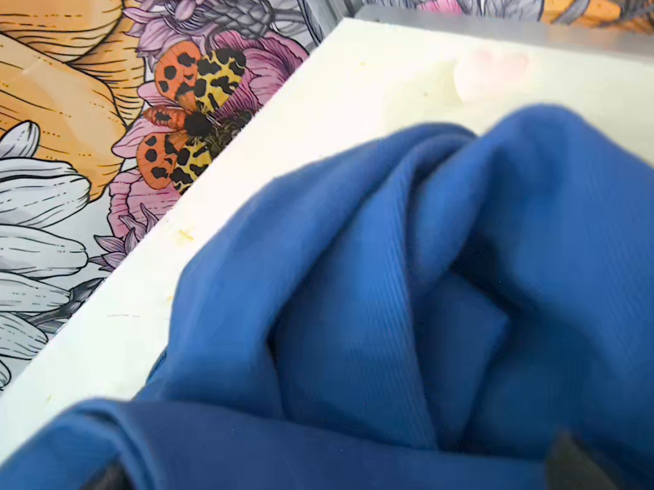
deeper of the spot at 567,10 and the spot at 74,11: the spot at 74,11
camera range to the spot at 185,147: 42.8 centimetres
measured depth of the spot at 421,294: 11.1 centimetres
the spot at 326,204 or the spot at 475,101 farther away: the spot at 475,101
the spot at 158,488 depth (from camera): 7.4 centimetres
